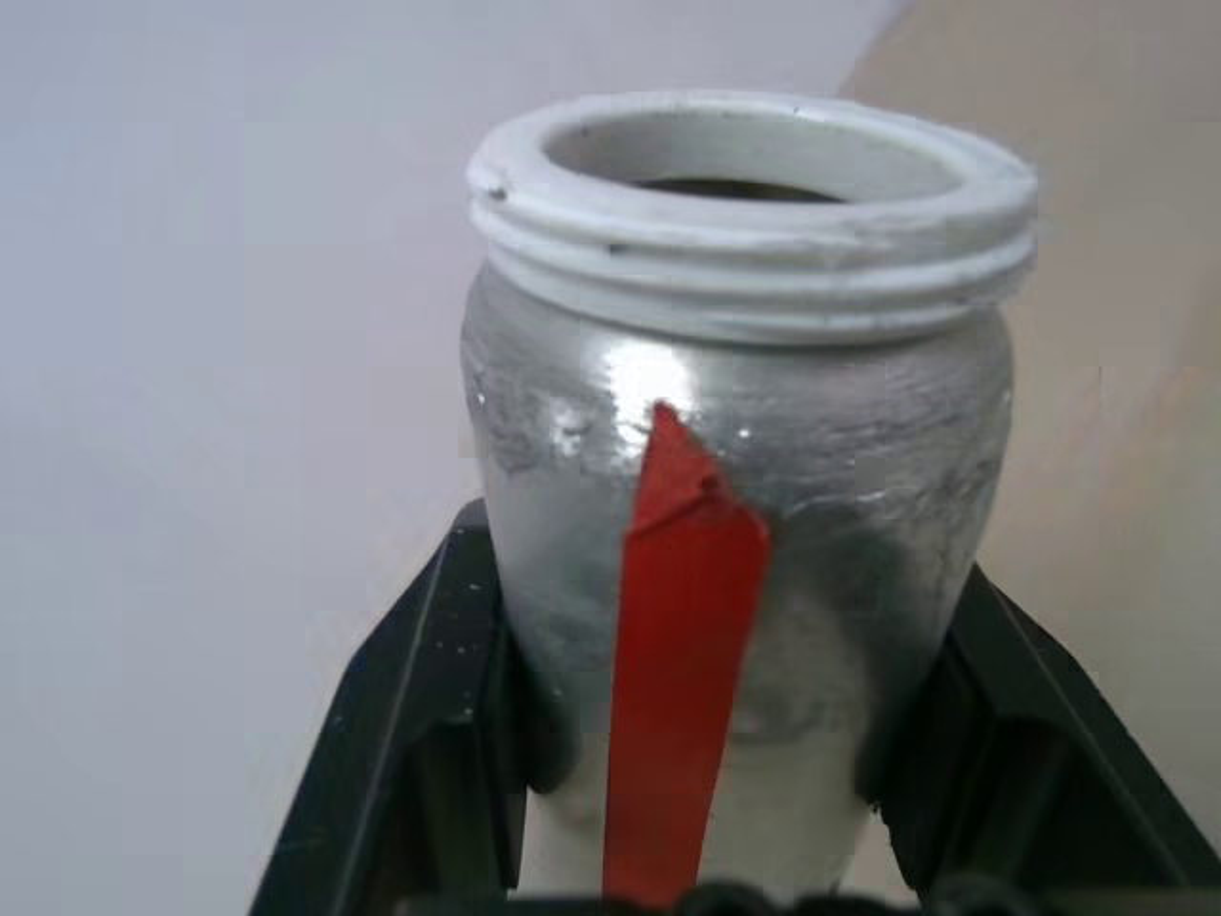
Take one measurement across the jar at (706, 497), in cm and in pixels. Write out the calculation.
Physical size ≈ 4.1 cm
Endpoints: (484, 490), (991, 507)
Apparent size = √((991 − 484)² + (507 − 490)²) = 507 px
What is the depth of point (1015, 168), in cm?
6.2
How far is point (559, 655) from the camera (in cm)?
6.2
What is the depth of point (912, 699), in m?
0.07
